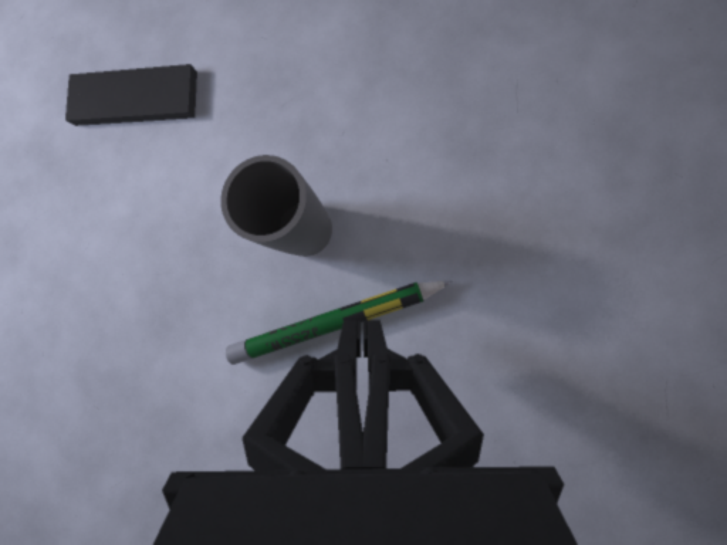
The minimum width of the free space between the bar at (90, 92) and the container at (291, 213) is 95 mm.
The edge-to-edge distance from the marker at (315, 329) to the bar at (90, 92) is 155 mm.
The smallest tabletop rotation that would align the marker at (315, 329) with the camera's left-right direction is 18 degrees.
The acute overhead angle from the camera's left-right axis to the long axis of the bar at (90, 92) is 0 degrees.
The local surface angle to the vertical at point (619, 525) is 90 degrees.
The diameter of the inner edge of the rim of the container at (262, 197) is 34 mm.
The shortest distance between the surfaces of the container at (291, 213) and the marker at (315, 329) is 36 mm.
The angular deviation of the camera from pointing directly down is 9 degrees.
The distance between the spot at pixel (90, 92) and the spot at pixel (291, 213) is 172 mm.
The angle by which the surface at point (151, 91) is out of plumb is 90 degrees.
